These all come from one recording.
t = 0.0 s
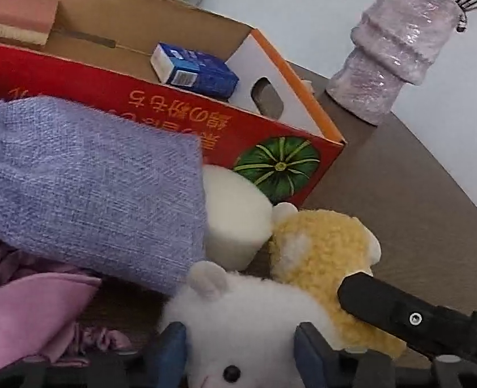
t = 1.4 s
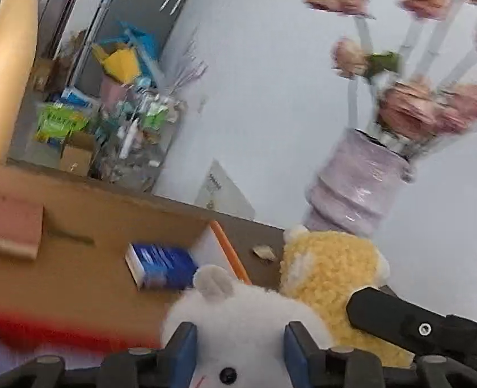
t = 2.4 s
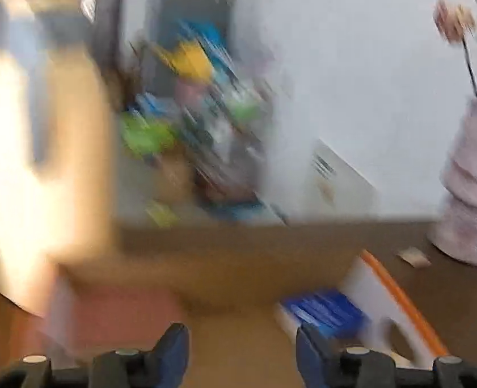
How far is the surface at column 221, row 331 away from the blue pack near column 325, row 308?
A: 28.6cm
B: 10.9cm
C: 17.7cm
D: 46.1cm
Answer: B
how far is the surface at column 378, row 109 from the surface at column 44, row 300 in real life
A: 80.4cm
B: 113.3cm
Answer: B
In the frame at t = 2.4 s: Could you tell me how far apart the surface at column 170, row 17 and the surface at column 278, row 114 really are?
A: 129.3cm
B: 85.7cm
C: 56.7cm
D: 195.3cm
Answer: A
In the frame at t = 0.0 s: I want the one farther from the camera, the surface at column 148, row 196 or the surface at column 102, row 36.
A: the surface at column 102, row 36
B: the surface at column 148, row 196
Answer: A
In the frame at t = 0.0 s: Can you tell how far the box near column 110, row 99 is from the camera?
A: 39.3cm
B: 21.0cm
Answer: B
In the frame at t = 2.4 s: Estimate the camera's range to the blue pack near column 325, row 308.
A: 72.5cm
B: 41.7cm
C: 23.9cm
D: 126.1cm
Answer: B
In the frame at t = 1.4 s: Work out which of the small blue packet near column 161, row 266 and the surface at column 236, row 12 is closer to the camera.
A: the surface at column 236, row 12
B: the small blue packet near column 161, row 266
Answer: B
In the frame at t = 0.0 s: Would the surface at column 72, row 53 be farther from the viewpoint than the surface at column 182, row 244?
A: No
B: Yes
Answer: B
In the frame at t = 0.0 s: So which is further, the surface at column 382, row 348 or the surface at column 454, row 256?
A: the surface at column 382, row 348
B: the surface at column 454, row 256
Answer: B
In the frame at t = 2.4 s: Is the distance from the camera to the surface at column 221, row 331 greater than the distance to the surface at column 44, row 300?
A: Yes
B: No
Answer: A
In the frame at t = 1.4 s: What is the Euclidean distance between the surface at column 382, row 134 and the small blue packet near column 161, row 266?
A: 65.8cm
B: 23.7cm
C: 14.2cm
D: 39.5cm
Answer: D
